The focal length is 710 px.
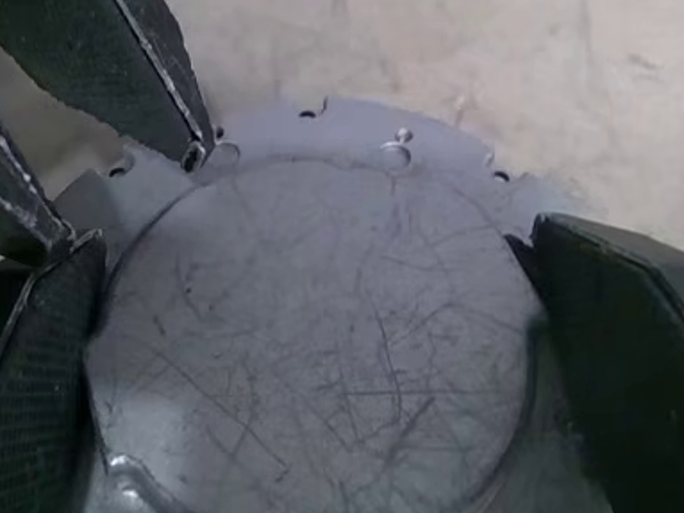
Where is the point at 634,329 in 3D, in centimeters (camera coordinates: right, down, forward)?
(3.1, 0.8, 7.9)

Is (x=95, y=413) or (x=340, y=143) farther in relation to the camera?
(x=340, y=143)

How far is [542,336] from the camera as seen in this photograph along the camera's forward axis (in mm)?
97

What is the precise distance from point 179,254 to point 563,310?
0.168ft

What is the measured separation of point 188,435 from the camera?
8.4 centimetres

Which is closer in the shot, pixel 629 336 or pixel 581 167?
pixel 629 336

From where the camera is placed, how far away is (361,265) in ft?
0.324

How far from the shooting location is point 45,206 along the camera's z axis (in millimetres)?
78

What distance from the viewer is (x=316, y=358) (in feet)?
0.298

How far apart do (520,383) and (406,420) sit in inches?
0.61

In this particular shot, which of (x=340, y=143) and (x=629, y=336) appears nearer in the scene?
(x=629, y=336)

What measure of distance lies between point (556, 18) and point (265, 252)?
0.364ft

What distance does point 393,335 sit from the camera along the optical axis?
0.094 m

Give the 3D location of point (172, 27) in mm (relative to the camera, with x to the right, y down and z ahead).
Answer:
(-25, -34, 100)

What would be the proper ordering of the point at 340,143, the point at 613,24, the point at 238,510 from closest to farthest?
the point at 238,510
the point at 340,143
the point at 613,24

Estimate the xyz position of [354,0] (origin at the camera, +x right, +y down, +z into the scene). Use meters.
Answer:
(0.003, -0.062, 0.169)

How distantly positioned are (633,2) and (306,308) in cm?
13.1

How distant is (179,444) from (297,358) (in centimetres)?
1.8

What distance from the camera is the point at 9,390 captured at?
65 mm

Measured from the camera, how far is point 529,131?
0.150m

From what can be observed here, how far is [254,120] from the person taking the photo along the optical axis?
0.380 ft

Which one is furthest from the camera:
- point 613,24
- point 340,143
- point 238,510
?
point 613,24
